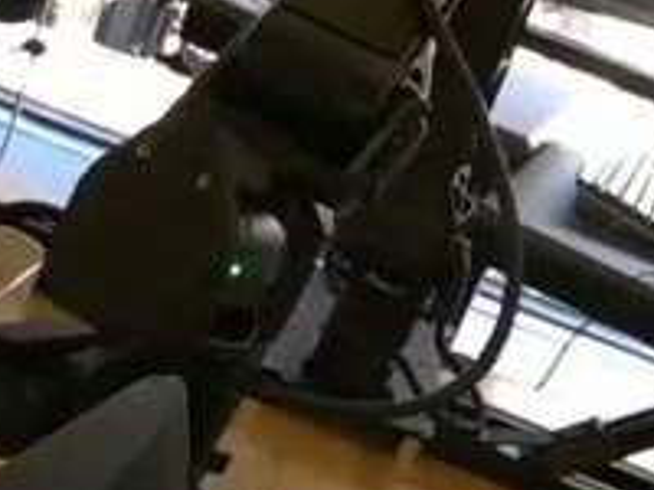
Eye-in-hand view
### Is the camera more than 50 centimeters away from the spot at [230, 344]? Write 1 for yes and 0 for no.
0

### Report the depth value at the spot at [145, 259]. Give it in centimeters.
About 35.4 centimeters from the camera.

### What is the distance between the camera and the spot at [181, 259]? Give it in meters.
Estimated at 0.351 meters.

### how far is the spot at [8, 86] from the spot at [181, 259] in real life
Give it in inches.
It's about 129.1 inches.

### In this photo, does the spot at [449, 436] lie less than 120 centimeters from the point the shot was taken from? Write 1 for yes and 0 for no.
1

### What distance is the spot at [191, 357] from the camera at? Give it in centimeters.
The depth is 37.2 centimeters.

